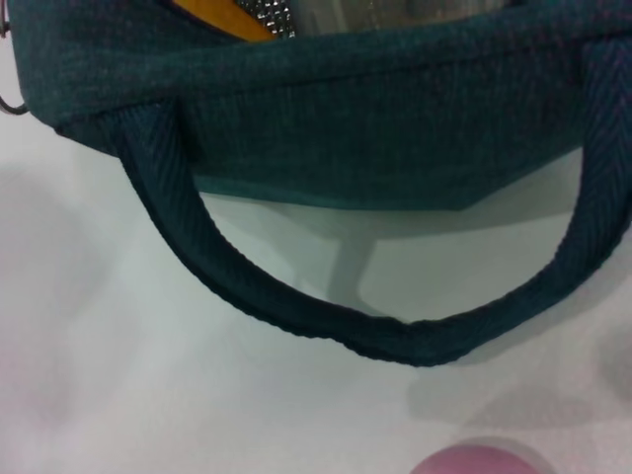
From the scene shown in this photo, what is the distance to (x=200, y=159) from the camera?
164 mm

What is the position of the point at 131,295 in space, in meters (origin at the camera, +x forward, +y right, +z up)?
(0.309, -0.098, -0.029)

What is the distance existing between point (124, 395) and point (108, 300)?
5.3 centimetres

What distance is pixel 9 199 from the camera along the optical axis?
1.191ft

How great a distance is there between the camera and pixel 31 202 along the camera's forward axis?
358mm

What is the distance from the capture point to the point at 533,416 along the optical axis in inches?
9.30

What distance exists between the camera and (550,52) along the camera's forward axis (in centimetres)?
13.9

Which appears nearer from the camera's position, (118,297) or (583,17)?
(583,17)

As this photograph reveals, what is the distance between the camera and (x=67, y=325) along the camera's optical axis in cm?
31.0

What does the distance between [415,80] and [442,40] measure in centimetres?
1.1

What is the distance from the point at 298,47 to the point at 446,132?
0.150 ft

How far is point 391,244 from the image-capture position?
284mm

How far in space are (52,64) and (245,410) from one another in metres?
0.170

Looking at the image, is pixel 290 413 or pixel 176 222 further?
pixel 290 413

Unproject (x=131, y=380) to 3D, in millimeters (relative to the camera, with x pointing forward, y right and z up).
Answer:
(287, -91, -68)

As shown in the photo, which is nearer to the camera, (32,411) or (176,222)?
(176,222)

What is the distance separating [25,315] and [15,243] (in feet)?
0.163

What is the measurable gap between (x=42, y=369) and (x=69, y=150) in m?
0.140

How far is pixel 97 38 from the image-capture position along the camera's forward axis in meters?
0.149

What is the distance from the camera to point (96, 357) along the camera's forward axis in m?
0.297

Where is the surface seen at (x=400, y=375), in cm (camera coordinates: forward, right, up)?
(25.6, 3.3, -5.8)
